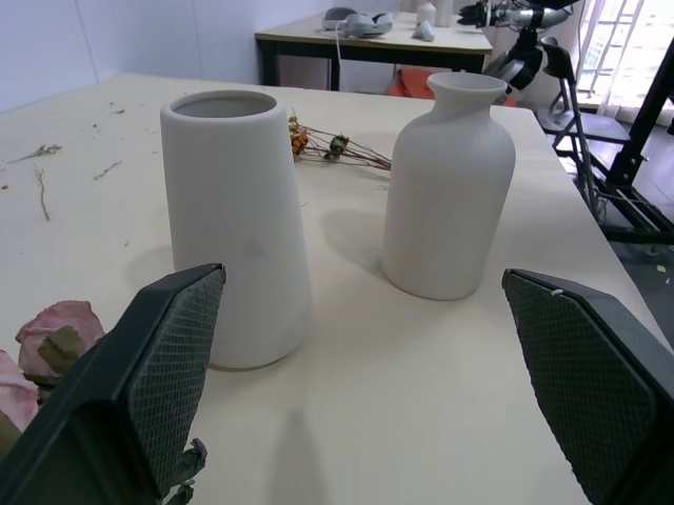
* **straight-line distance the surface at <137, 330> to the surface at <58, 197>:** 17.1 in
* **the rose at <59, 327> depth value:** 6.6 in
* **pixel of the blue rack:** no blue rack in view
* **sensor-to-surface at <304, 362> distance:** 9.8 in
